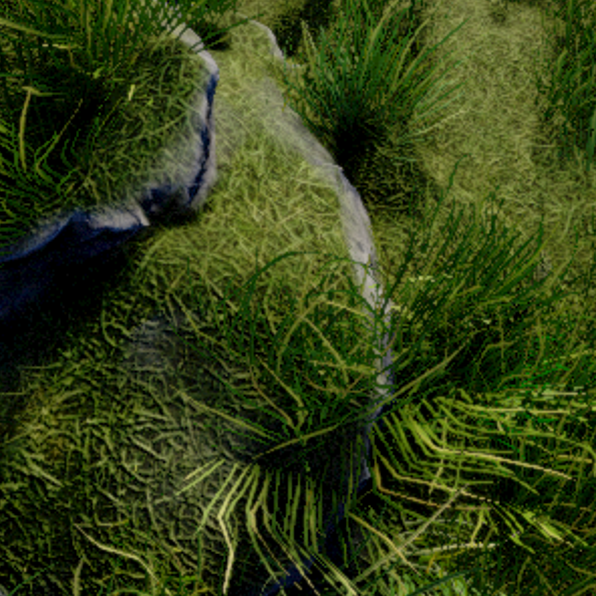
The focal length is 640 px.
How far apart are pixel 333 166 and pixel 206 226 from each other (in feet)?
2.66

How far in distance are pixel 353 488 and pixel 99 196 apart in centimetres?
139

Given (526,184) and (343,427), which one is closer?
(343,427)

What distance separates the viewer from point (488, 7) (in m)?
4.27

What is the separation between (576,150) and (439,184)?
0.95m

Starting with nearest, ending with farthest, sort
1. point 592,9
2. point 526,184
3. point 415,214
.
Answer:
point 415,214 → point 526,184 → point 592,9

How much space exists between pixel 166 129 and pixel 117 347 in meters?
0.85

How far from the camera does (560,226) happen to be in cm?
341

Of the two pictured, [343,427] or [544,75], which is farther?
[544,75]

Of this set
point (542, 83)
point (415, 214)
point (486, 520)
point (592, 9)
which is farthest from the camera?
point (592, 9)

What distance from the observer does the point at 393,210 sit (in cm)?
330

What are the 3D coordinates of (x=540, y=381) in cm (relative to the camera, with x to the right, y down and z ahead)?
(109, 35, 301)

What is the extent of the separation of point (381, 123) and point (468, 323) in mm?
1384

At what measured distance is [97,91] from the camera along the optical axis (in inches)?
100.0

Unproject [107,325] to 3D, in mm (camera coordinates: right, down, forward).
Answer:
(-694, 79, 2404)

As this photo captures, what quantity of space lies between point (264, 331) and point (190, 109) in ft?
3.07

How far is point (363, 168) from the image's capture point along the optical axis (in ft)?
11.1

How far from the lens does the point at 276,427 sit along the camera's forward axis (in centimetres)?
244

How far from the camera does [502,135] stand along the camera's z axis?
369 cm

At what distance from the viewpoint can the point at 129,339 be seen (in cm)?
240

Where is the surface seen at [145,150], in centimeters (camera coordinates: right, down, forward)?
(-59, -59, 244)

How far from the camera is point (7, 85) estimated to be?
2598 millimetres

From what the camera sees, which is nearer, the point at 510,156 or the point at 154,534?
the point at 154,534
